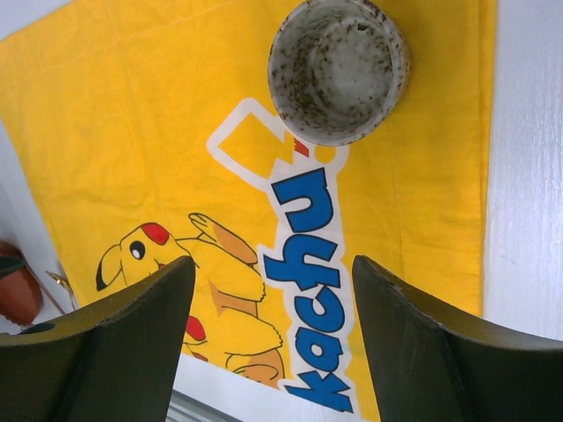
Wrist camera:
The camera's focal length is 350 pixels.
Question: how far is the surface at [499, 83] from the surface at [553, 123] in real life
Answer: approx. 3.2 cm

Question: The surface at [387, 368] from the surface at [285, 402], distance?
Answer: approx. 29.8 cm

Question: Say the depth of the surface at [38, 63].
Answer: approx. 35.9 cm

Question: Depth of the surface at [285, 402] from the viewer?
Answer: approx. 35.8 cm

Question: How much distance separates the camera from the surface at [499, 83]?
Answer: approx. 16.7 cm

